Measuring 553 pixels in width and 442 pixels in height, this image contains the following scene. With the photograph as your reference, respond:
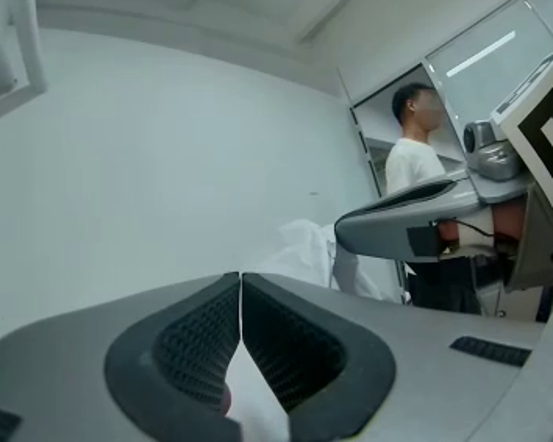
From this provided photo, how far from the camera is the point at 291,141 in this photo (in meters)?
1.850

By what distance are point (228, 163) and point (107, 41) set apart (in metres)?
1.177

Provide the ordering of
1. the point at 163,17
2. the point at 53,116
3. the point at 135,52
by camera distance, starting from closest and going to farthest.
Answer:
1. the point at 53,116
2. the point at 135,52
3. the point at 163,17

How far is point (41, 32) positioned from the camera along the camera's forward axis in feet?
2.290

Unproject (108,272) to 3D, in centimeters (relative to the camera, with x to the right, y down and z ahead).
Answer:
(-75.7, 27.5, 94.6)

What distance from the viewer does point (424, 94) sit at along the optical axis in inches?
41.63

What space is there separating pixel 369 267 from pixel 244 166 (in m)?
1.566

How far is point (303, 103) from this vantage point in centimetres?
207.5

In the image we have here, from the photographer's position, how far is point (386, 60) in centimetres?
208.2

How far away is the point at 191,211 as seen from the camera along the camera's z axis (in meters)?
1.250

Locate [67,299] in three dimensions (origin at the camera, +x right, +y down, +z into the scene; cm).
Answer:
(-88.5, 40.0, 81.5)

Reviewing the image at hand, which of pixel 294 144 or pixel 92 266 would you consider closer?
pixel 92 266

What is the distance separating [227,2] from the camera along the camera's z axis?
1740mm

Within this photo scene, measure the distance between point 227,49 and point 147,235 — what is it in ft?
5.952

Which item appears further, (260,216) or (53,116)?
(260,216)

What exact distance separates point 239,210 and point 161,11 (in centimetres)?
186.8

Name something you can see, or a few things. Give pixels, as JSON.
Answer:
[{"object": "paper", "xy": [263, 411]}]

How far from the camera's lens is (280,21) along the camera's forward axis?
218.6 cm
